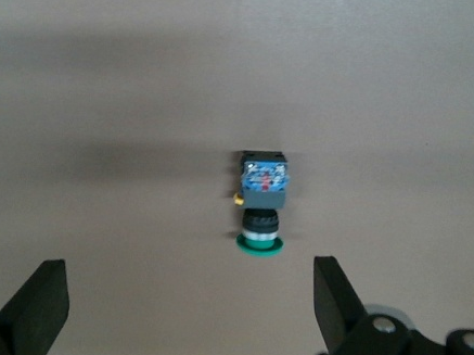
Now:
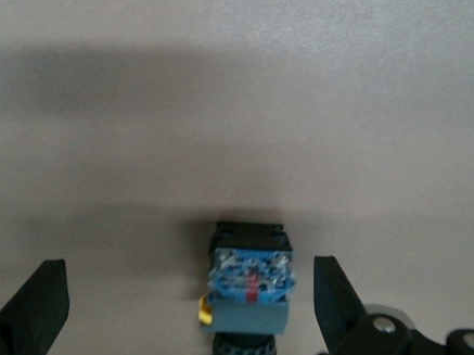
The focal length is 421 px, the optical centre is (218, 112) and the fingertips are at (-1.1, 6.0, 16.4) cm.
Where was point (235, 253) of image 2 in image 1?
[256, 163]
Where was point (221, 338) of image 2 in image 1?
[248, 212]
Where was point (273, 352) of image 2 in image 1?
[277, 220]
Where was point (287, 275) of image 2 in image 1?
[284, 175]
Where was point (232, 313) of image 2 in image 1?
[254, 197]
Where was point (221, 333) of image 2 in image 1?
[248, 209]
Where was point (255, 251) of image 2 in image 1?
[267, 162]
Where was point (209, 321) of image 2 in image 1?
[241, 203]
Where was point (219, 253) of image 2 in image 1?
[247, 164]
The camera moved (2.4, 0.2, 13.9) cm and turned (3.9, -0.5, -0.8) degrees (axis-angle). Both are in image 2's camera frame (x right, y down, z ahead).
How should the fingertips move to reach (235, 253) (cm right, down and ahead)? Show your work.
In image 1: (256, 163)
Lens distortion: small
Corrected for the turn = (256, 163) rotated by (-3.9, 0.5, 0.8) degrees = (259, 193)
Shift in y = 193 - 253 = -60 px
Pixels from centre = 193 - 112 = 81 px
Depth = (focal length * move down - pixels from centre * move ahead) / shift = (421 * 0.2 - 81 * 13.9) / (-60) = (84.2 - 1125.9) / (-60) = -1041.7 / (-60) = 17.4 cm
Right of the camera = (x - centre x) * depth / focal length = (235 - 218) * 17.4 / 421 = 0.7 cm
Down from the camera = (y - centre y) * depth / focal length = (253 - 112) * 17.4 / 421 = 5.8 cm
From the fingertips = (right, down, depth) - fingertips = (0.7, 5.8, 17.4) - (-1.1, 6.0, 16.4) = (1.8, -0.2, 1.0) cm
Would the fingertips close on that exact spot? maybe
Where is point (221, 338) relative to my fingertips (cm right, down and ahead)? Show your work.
In image 1: (248, 212)
Lens distortion: small
Corrected for the turn = (248, 212) rotated by (-3.9, 0.5, 0.8) degrees = (251, 243)
Shift in y = 243 - 338 = -95 px
Pixels from centre = 243 - 112 = 131 px
Depth = (focal length * move down - pixels from centre * move ahead) / shift = (421 * 0.2 - 131 * 13.9) / (-95) = (84.2 - 1820.9) / (-95) = -1736.7 / (-95) = 18.3 cm
Right of the camera = (x - centre x) * depth / focal length = (221 - 218) * 18.3 / 421 = 0.1 cm
Down from the camera = (y - centre y) * depth / focal length = (338 - 112) * 18.3 / 421 = 9.8 cm
From the fingertips = (right, down, depth) - fingertips = (0.1, 9.8, 18.3) - (-1.1, 6.0, 16.4) = (1.2, 3.8, 1.9) cm
Would the fingertips close on that exact spot? no
